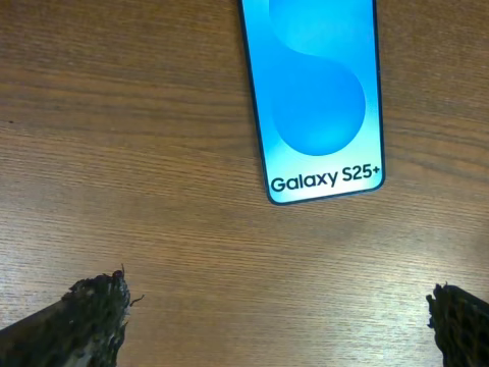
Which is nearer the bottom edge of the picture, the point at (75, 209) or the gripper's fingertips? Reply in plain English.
The gripper's fingertips are closer to the bottom edge than the point at (75, 209).
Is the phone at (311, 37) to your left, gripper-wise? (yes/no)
no
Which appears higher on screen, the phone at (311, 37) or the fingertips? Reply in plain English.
The phone at (311, 37) is higher in the image.
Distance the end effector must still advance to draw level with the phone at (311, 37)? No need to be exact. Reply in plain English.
The forward distance from the fingertips along the approach axis to the phone at (311, 37) is 0.13 m.
